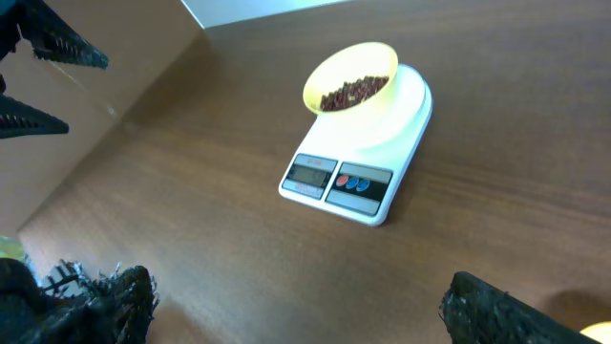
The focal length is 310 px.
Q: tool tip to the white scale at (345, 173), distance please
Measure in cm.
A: 28.2 cm
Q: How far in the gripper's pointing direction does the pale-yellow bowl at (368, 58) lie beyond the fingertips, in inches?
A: 13.9 in
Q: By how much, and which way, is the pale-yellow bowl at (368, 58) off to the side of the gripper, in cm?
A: 8.2 cm right
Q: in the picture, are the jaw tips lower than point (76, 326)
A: no
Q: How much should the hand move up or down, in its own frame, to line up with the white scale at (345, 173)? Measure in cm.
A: 8.5 cm down
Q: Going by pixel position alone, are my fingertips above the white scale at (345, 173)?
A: no
